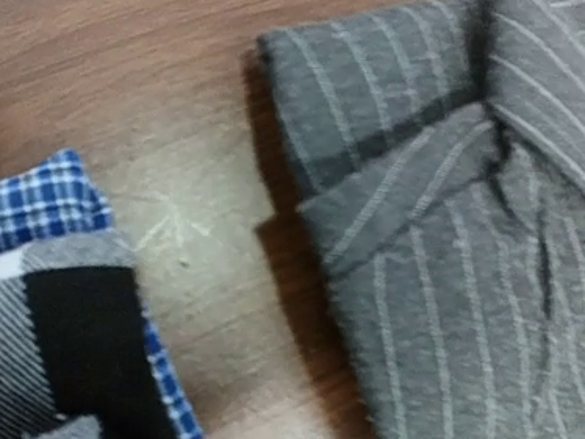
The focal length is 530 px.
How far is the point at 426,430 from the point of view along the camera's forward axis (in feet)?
0.366

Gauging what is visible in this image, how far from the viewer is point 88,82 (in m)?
0.125

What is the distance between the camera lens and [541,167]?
0.128 meters

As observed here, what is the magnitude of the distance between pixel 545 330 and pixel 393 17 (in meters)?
0.090

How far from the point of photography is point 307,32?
0.404 ft

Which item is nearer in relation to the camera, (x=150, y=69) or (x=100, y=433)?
(x=100, y=433)

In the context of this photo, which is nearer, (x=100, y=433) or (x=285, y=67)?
(x=100, y=433)

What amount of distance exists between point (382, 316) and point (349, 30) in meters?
0.070

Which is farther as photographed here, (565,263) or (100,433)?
(565,263)

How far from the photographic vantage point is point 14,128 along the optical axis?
4.64 inches

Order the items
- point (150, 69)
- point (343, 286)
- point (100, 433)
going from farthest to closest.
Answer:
point (150, 69), point (343, 286), point (100, 433)

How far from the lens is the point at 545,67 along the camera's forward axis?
124 mm

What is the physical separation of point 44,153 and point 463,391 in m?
0.115

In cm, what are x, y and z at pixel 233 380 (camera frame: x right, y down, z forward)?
(-1.5, 4.1, 12.9)

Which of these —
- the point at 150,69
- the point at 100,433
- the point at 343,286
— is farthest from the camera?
the point at 150,69

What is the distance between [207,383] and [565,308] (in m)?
0.096

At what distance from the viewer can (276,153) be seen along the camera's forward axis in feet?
0.454

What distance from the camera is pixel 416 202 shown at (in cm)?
11.7

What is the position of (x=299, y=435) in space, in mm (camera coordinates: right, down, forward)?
(1, 58, 133)

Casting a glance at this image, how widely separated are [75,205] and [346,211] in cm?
5.7

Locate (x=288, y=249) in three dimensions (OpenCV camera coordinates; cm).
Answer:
(-0.1, 0.8, 13.7)

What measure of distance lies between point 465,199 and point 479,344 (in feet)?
0.114

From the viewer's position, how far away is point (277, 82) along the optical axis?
0.392 ft
